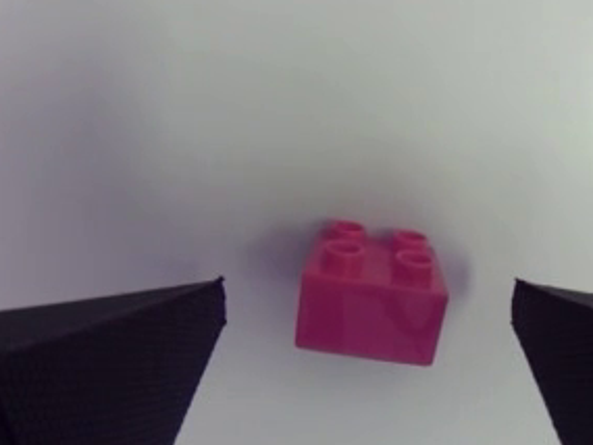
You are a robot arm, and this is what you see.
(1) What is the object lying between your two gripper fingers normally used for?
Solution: It is normally used for building things in play by snapping it together with matching pieces.
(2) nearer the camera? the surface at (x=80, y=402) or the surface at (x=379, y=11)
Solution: surface at (x=80, y=402)
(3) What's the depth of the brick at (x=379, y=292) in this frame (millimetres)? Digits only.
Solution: 93
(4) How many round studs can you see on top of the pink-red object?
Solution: There are four round studs on top of it.
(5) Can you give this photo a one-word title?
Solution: Brick
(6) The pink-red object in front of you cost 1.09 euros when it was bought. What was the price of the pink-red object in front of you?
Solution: It cost 1.09 euros.
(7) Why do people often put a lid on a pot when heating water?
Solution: A lid keeps the heat in, so the water boils faster.
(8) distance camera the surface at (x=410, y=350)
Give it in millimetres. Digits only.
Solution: 95
